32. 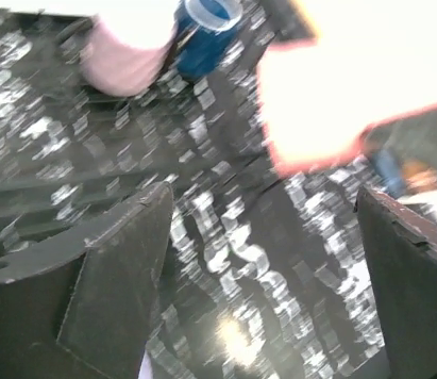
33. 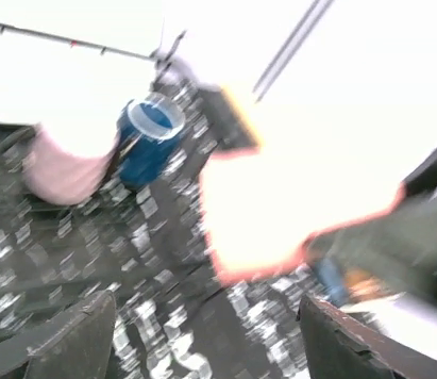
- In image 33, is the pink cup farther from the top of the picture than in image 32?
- yes
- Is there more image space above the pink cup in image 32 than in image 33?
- no
